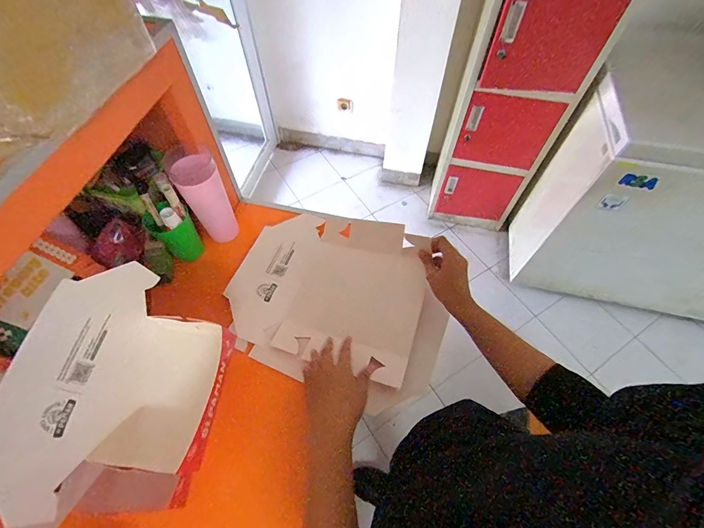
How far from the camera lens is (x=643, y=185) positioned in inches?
40.23

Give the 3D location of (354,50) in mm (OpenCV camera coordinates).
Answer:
(12, -989, 1544)

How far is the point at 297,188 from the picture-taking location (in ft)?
6.575

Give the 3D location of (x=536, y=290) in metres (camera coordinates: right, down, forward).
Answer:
(0.922, 0.134, 1.670)

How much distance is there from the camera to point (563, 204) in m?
1.358

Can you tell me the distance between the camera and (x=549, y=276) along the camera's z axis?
5.356 ft

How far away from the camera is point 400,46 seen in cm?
136.5

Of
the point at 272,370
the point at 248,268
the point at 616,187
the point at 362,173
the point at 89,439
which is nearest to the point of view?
the point at 89,439

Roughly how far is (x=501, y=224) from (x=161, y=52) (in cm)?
160.4

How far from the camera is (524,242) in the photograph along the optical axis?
1675 millimetres

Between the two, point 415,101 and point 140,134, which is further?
point 415,101

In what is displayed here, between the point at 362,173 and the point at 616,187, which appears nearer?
the point at 616,187

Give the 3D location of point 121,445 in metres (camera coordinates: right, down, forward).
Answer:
(-0.298, 0.235, 0.432)

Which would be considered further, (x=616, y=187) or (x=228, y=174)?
(x=616, y=187)

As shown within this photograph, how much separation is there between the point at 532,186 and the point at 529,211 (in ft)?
0.499

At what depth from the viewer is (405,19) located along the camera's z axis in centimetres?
126.2

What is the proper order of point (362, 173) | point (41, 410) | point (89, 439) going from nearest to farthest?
1. point (41, 410)
2. point (89, 439)
3. point (362, 173)

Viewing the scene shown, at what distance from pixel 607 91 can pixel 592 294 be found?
956mm

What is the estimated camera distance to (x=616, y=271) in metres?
1.449

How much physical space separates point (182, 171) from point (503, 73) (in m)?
1.056

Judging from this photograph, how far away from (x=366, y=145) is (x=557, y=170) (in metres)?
1.022

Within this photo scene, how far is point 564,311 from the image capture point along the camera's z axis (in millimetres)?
1596

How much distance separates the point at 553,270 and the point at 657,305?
424mm
